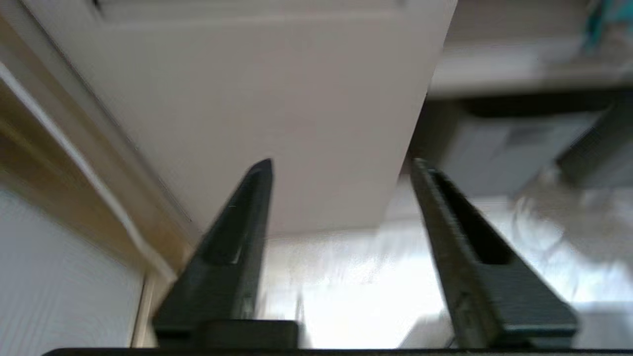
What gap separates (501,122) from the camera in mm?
533

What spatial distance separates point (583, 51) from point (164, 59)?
1.883ft

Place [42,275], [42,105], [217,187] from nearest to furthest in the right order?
1. [42,105]
2. [42,275]
3. [217,187]

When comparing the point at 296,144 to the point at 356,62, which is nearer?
the point at 356,62

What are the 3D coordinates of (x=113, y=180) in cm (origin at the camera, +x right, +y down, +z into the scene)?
(-27.4, -0.1, 43.5)

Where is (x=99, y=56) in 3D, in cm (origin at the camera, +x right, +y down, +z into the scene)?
(-22.4, -12.9, 33.2)

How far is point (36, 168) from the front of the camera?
0.37 meters

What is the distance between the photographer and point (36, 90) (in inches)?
11.99

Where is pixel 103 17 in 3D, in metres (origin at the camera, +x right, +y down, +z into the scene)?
(-0.205, -0.159, 0.309)

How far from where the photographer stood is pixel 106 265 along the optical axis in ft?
1.74

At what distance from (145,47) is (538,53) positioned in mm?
529

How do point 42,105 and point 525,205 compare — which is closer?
point 42,105

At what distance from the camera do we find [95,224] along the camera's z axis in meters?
0.47

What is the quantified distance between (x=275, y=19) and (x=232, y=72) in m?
0.08

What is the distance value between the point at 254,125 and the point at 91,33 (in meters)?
0.20

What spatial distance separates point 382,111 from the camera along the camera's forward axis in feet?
1.44

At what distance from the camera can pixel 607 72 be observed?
1.472 feet

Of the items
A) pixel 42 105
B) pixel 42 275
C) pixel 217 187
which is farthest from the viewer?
pixel 217 187

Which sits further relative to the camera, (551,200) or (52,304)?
(551,200)

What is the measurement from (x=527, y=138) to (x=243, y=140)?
0.48 m

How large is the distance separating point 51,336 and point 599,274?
41.56 inches

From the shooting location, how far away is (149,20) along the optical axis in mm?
312

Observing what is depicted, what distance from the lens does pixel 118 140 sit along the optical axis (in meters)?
0.42
